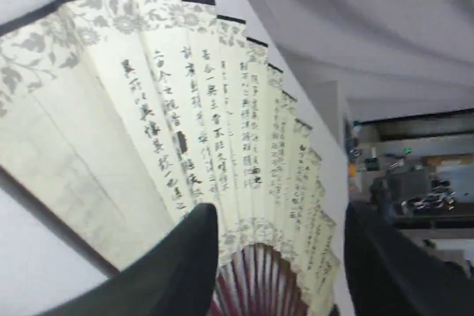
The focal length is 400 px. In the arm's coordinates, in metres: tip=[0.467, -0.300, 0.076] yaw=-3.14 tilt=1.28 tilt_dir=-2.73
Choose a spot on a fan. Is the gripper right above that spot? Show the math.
Fan: at (151, 128)
Where the gripper would land: (23, 216)
Gap right in the image ~ 0.077 m
Gap up in the image ~ 0.039 m
Image right, in the arm's axes = (cos(yaw), sin(yaw)) = (cos(-3.14), sin(-3.14)) = (-1.000, -0.002)
Image up, in the arm's axes = (-sin(yaw), cos(yaw)) = (0.002, -1.000)
Move = gap right * image right + gap up * image up = 0.077 * (-1.000, -0.002) + 0.039 * (0.002, -1.000) = (-0.077, -0.039) m
New position = tip + move = (0.467, -0.300) + (-0.077, -0.039) = (0.390, -0.339) m
Length of the move = sqrt((-0.077)**2 + (-0.039)**2) = 0.086 m
Lined up (within 0.02 m)? 0.086 >= 0.02, so no
